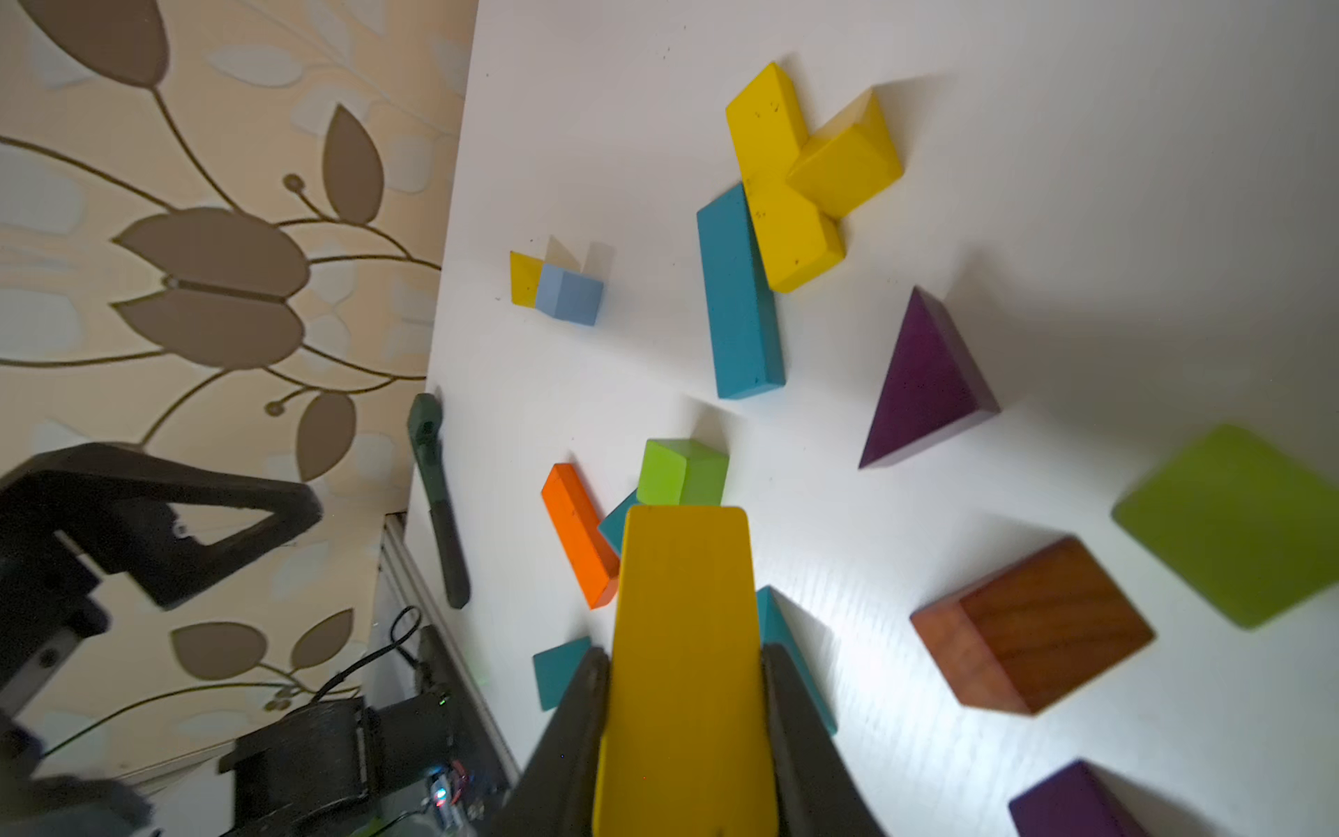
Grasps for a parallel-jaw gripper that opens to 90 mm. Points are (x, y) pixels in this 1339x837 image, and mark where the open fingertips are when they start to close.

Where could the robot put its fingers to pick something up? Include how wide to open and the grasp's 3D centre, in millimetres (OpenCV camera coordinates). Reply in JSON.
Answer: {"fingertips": [[876, 376], [1039, 423]], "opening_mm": 51, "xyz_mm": [90, -4, 157]}

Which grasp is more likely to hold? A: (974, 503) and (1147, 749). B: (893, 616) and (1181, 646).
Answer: A

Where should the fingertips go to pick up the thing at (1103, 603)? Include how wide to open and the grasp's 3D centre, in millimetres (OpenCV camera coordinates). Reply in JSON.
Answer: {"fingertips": [[955, 545], [1081, 727]], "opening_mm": 52, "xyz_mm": [101, 62, 142]}

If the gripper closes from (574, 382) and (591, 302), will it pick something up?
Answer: No

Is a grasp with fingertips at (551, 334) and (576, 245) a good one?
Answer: Yes

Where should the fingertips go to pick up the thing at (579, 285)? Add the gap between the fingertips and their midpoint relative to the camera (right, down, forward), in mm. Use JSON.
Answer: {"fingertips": [[567, 336], [585, 257]], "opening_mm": 51, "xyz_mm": [-70, -71, 315]}

